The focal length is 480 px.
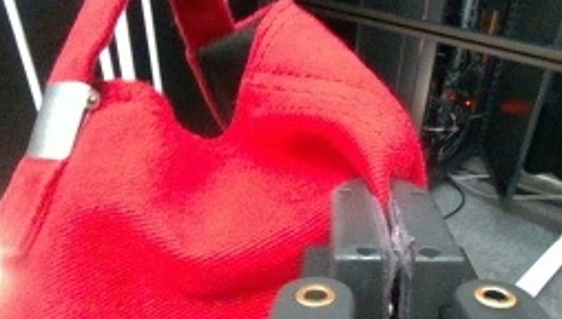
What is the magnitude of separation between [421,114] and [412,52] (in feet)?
0.72

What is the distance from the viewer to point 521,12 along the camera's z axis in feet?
5.91

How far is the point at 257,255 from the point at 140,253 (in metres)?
0.03

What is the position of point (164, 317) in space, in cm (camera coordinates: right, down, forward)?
(-2.7, 3.7, 11.2)

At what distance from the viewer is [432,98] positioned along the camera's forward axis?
1.85m

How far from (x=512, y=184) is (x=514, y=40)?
0.78 metres

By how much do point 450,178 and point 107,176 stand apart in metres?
2.16

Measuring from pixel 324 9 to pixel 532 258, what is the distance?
1.11m

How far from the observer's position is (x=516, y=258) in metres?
1.61

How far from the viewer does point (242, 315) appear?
4.52 inches

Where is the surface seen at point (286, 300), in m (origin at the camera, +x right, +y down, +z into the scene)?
(0.001, 0.021, 0.069)

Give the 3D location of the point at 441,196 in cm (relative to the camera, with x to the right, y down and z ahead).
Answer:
(68.2, 15.4, 197.8)

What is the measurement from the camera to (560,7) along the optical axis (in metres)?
1.40

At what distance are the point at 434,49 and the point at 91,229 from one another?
5.368 ft

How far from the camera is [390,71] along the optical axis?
67.27 inches

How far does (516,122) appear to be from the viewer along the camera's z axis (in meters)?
1.68

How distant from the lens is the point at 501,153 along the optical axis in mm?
1827

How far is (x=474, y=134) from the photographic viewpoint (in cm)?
210.2
